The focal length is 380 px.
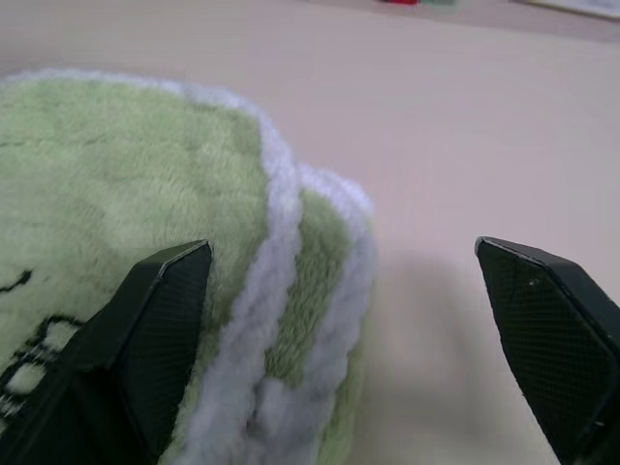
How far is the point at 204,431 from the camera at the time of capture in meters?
0.075

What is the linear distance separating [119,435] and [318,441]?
0.038 meters

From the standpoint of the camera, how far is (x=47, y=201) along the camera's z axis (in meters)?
0.107

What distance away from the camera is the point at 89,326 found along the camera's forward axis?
0.204 ft

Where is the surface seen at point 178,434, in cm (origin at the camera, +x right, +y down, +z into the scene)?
(-2.5, 4.0, 7.4)

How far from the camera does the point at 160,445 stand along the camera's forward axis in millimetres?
66

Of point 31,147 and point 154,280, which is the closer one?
point 154,280

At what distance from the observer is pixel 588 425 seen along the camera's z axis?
62 millimetres

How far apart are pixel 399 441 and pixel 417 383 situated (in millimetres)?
16

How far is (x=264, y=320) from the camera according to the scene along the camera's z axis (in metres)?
0.087

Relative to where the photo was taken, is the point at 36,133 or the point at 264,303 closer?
the point at 264,303

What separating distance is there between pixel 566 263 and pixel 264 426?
0.221 ft

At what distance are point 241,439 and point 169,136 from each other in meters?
0.089

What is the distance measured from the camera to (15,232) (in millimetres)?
101

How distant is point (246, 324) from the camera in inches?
3.37

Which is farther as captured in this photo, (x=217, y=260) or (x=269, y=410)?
(x=217, y=260)

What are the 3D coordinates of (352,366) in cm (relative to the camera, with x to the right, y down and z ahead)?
(1.1, 3.2, 9.0)

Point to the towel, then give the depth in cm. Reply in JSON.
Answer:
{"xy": [115, 174], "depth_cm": 11.3}
